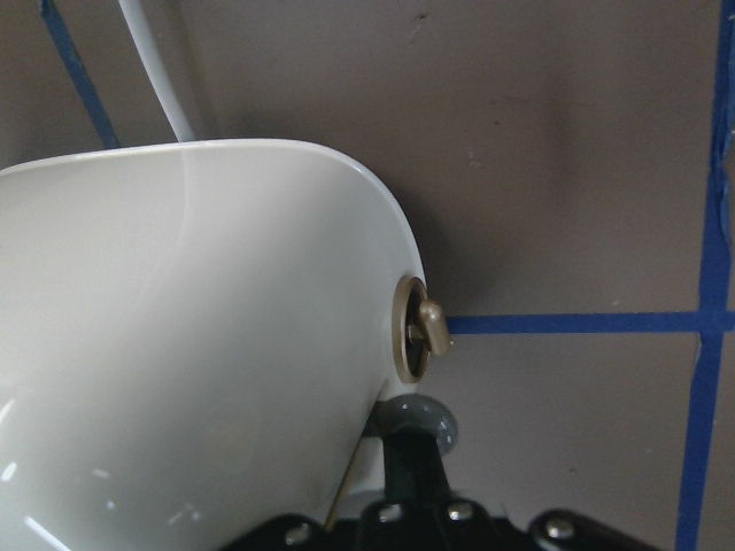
I want to know how far the point near <419, 421> is from the camera. (in cm) Spell it out. Sixteen centimetres.
Let me check the distance from the point near <419, 421> to the brass dial near <415, 331>. (in cm) Spell it out. Four centimetres.
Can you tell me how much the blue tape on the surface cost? I can't tell what the blue tape cost from this photo.
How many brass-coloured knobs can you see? Just one.
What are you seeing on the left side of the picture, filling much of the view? It is a glossy white object with a smooth, rounded body.
